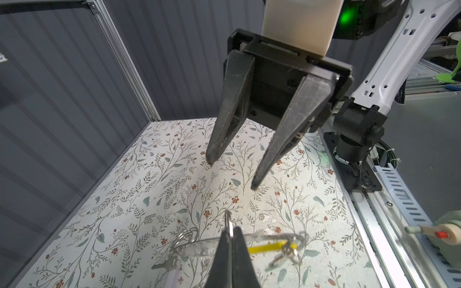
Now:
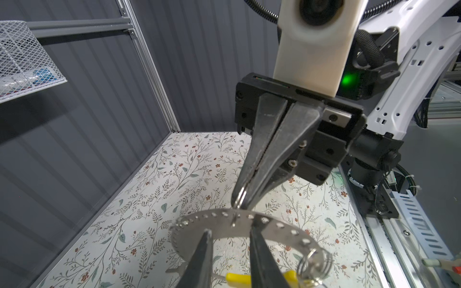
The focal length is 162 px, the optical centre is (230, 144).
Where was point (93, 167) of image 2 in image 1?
[60, 164]
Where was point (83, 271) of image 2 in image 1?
[56, 278]
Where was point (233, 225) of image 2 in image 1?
moved
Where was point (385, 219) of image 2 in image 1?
[369, 193]
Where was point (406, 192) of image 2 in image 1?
[387, 165]
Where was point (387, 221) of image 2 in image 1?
[371, 195]
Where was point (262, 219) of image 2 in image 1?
moved
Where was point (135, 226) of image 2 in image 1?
[115, 224]
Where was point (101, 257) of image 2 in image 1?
[78, 261]
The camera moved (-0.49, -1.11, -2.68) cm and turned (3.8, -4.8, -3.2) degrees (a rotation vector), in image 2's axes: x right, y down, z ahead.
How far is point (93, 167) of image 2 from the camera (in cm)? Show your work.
Same point in image 1: (60, 164)
Lens distortion: small
Without the rotation = (60, 164) rotated by (-3.8, 4.8, 3.2) degrees = (84, 164)
Parallax in x = 84 − 93 = -9 px, too small to triangulate
Estimated depth ≈ 52.7 cm
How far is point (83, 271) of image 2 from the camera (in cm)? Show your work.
Same point in image 1: (56, 278)
Lens distortion: small, but non-square pixels can throw off triangulation
Estimated depth ≈ 38.0 cm
